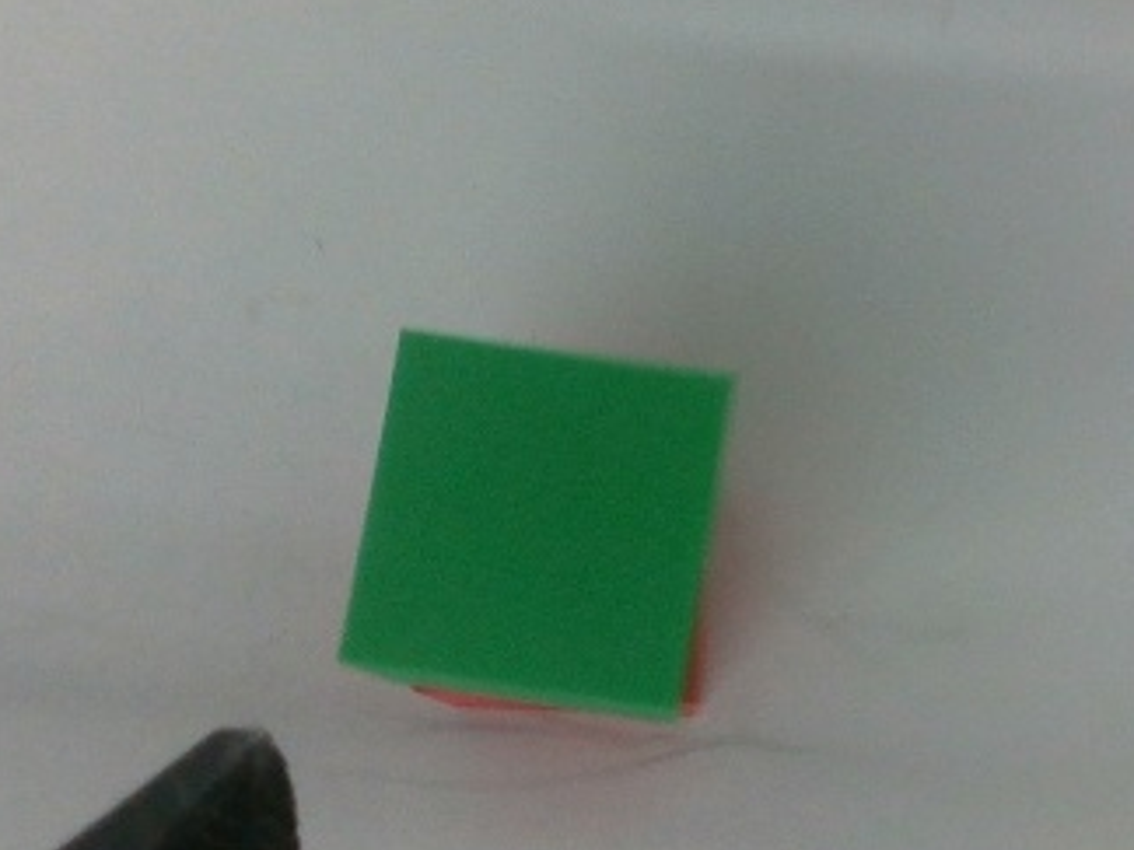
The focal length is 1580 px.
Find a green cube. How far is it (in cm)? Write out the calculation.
Pixel: (540, 515)
Opposite edges: (514, 705), (563, 355)
Apparent size = √((563 - 514)² + (705 - 355)²) = 353 px
True size ≈ 5.4 cm
Depth = focal length × true size / apparent size = 1580 × 5.4 / 353 = 24.2 cm
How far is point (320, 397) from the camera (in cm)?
34.8
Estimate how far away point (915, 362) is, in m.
0.351
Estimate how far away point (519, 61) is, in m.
0.366
